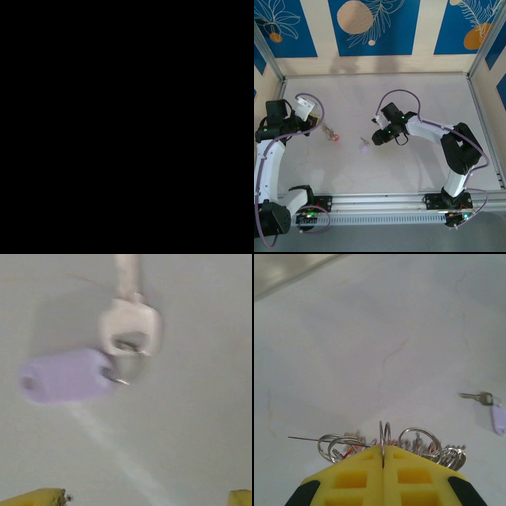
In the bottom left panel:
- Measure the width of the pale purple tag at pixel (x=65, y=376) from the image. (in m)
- 0.021 m.
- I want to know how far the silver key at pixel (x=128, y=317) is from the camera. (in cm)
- 15.9 cm.
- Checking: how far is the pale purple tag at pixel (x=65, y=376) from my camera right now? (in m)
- 0.171 m.
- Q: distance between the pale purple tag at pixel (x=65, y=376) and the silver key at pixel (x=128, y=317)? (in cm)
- 4.0 cm.
